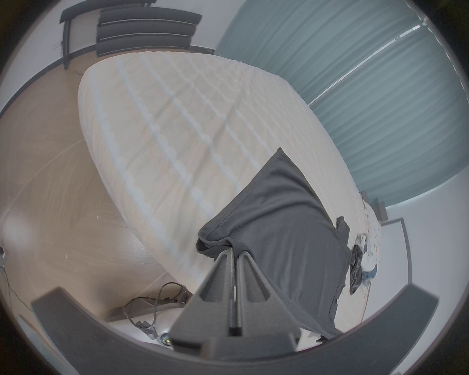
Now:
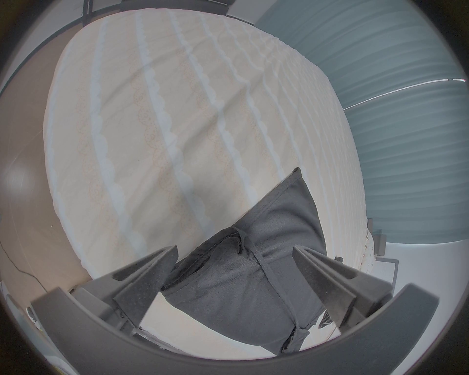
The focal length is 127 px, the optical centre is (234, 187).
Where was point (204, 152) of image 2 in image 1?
[223, 142]
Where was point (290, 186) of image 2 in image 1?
[278, 158]
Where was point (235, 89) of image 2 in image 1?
[228, 107]
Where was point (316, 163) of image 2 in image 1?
[292, 146]
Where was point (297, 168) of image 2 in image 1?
[280, 148]
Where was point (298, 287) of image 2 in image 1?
[312, 235]
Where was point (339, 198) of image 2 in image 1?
[321, 170]
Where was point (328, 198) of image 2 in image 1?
[310, 169]
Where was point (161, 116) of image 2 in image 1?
[194, 125]
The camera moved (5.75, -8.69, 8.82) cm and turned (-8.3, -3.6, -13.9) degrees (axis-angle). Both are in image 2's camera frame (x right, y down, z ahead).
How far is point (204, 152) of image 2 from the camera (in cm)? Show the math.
Match in image 1: (223, 142)
Lens distortion: small
With the camera's turn undone = (223, 142) rotated by (8.3, 3.6, 13.9) degrees = (245, 120)
Shift in x = 245 - 204 = 41 px
Pixels from centre = 245 - 234 = 11 px
Depth = (focal length · move right - pixels from centre · move ahead) / shift = (127 · 5.75 - 11 · 8.82) / 41 = (730.25 - 97.02) / 41 = 633.23 / 41 = 15.4 cm
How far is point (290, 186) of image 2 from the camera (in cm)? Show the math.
Match in image 1: (278, 158)
Lens distortion: small
With the camera's turn undone = (278, 158) rotated by (8.3, 3.6, 13.9) degrees = (297, 150)
Shift in y = 150 - 186 = -36 px
Pixels from centre = 150 - 187 = -37 px
Depth = (focal length · move down - pixels from centre · move ahead) / shift = (127 · (-8.69) - (-37) · 8.82) / (-36) = (-1103.63 - (-326.34)) / (-36) = -777.29 / (-36) = 21.6 cm
